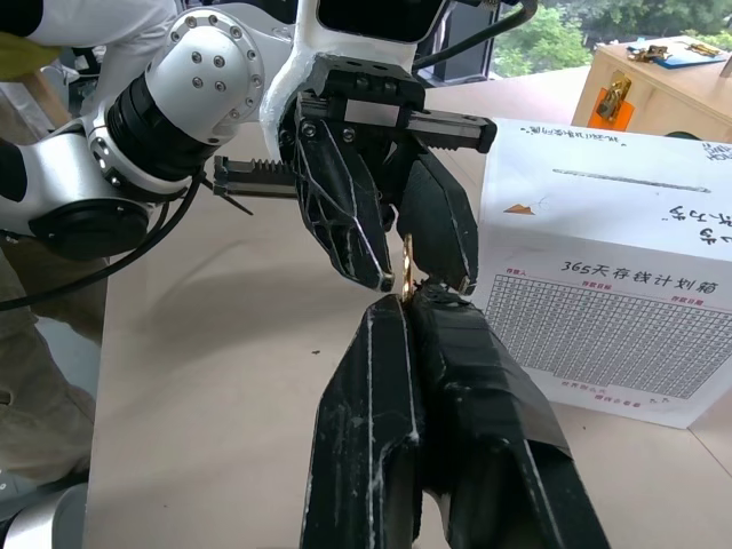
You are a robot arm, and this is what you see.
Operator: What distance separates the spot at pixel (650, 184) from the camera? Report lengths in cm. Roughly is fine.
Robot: 24cm, roughly.
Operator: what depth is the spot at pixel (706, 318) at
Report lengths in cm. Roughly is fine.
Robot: 23cm from the camera.
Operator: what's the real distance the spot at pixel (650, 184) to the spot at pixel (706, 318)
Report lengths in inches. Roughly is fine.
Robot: About 3in.
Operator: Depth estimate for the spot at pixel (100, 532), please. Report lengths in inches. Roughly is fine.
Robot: It's roughly 10in from the lens.
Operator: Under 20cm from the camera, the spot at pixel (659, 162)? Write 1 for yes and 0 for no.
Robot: 0
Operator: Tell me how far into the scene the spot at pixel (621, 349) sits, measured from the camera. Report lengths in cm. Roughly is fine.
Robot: 25cm or so.
